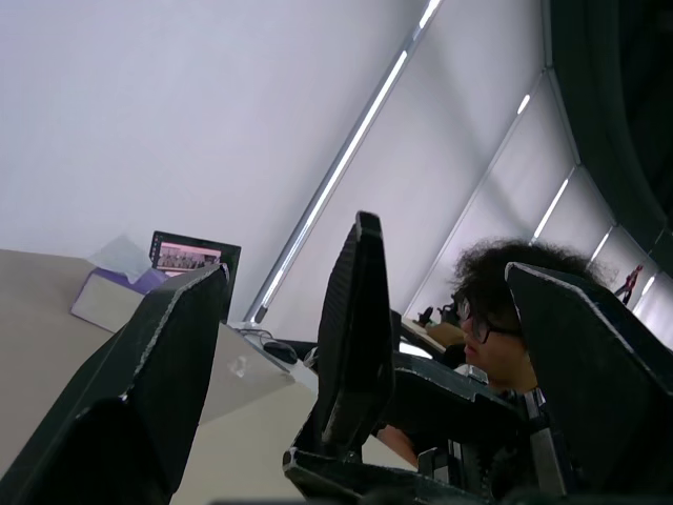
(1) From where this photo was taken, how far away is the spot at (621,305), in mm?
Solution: 75 millimeters
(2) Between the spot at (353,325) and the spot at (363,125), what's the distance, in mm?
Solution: 1181 millimeters
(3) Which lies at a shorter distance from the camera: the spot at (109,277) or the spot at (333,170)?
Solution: the spot at (109,277)
